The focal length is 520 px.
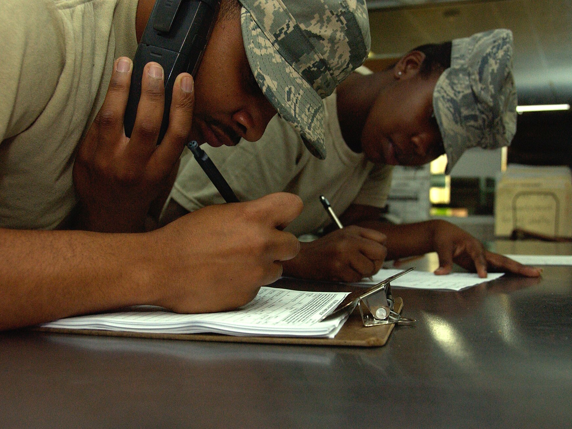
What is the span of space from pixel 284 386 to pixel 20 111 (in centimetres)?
41

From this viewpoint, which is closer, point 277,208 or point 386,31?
point 277,208

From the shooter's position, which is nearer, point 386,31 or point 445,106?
point 445,106

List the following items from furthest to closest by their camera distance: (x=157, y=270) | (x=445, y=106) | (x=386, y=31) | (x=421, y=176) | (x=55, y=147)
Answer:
1. (x=386, y=31)
2. (x=421, y=176)
3. (x=445, y=106)
4. (x=55, y=147)
5. (x=157, y=270)

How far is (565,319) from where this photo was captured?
67 centimetres

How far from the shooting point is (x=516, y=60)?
21.1 ft

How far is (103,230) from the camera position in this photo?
2.84 feet

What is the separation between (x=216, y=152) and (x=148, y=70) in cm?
47

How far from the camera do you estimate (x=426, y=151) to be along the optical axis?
4.21 ft

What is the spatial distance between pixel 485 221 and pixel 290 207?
264 inches

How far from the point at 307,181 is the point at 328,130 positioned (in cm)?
15

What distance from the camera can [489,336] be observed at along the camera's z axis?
56 centimetres

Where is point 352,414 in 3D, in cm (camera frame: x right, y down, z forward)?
(5, 14, 35)

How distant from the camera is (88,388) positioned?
1.33 ft

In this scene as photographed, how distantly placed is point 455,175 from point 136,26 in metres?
6.07

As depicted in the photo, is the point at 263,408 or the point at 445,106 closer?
the point at 263,408

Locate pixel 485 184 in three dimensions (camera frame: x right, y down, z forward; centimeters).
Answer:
(311, -46, 811)

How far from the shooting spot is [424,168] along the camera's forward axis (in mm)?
4215

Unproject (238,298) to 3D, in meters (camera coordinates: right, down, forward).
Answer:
(-0.05, 0.10, 0.60)

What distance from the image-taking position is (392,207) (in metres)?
4.17

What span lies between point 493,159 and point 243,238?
636 centimetres

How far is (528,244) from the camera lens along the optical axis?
6.98 feet

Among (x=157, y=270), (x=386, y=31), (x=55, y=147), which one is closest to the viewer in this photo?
(x=157, y=270)
